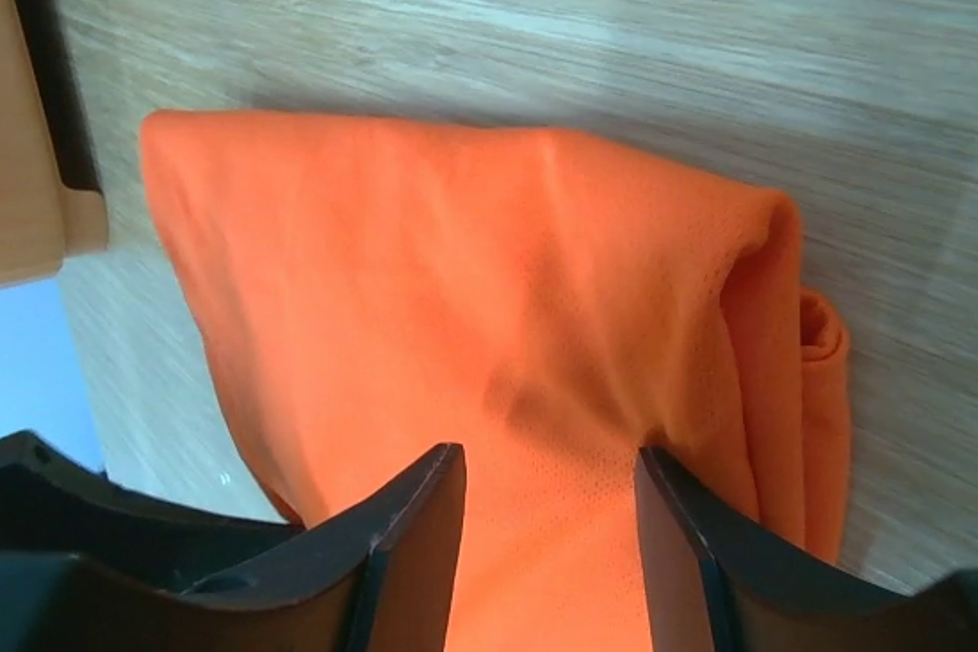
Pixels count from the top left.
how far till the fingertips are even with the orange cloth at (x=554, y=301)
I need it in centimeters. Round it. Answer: About 2 cm.
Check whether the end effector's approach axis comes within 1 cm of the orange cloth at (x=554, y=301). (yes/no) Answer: no
